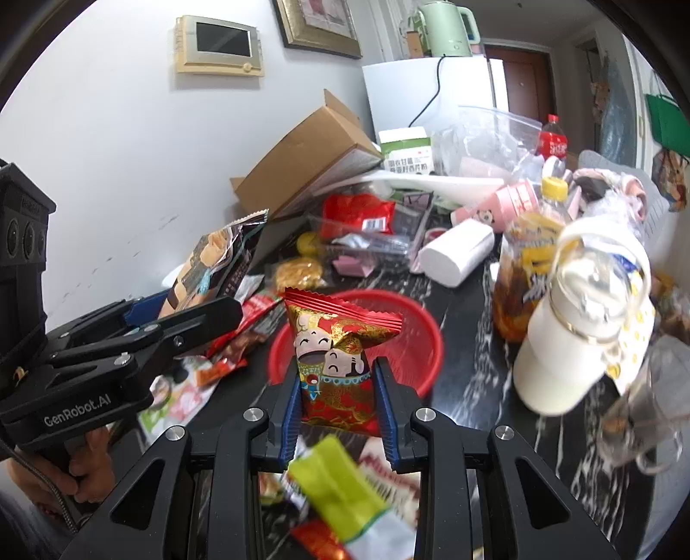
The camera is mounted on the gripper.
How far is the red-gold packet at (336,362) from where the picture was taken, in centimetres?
9.8 centimetres.
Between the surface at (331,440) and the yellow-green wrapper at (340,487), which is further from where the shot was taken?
The surface at (331,440).
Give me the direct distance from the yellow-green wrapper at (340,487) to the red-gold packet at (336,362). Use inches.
5.7 inches.
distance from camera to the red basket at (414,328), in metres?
0.289 metres.
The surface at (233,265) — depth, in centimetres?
14.0 centimetres.
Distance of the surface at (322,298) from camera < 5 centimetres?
Nope.
